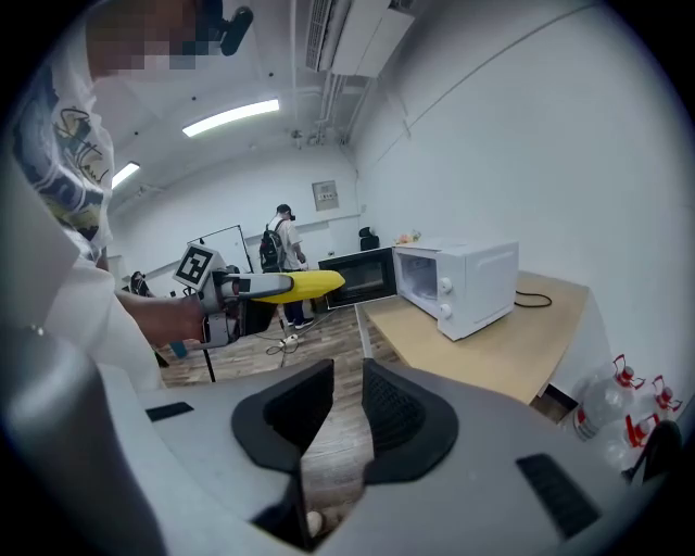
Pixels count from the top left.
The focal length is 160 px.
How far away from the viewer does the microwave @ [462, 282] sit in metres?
approximately 0.35 m
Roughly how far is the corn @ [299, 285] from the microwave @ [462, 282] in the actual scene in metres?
approximately 0.36 m
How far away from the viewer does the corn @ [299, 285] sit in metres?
approximately 0.24 m
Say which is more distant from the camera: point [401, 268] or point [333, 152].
point [333, 152]
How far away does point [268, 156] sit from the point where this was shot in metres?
approximately 2.41 m
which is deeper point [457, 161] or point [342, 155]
point [342, 155]
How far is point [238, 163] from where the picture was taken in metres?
approximately 2.29 m
